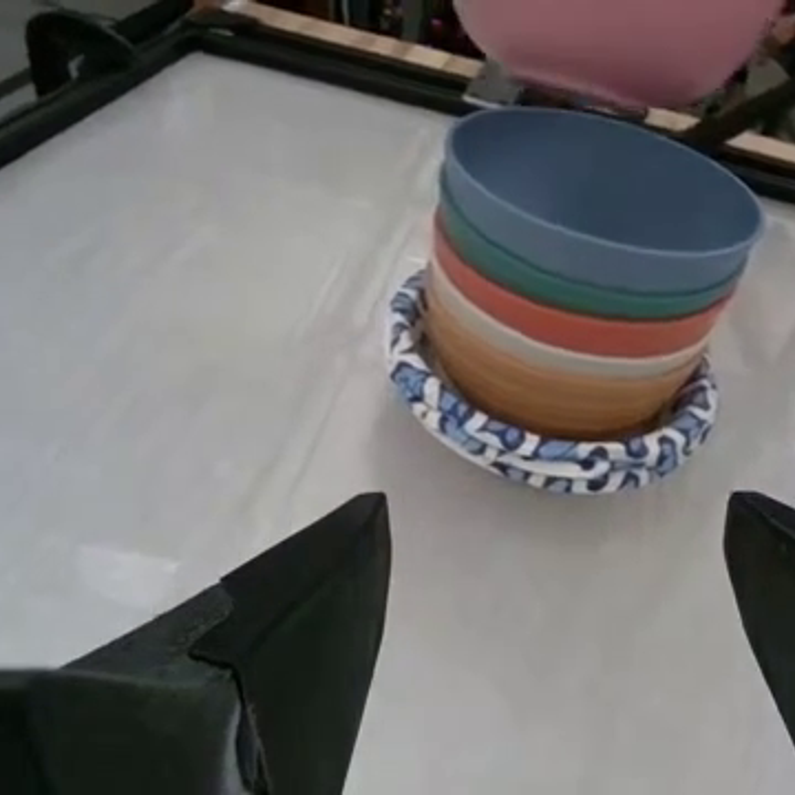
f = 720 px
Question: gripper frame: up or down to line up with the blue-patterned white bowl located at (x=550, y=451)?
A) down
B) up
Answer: A)

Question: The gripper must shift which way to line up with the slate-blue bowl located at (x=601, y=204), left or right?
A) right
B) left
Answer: A)

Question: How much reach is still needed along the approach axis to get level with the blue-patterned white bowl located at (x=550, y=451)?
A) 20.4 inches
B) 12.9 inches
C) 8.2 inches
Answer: C)

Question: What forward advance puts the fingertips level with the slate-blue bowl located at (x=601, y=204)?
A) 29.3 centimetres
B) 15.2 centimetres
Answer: A)

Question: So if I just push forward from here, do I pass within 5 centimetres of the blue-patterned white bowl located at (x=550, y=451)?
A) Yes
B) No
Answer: B)

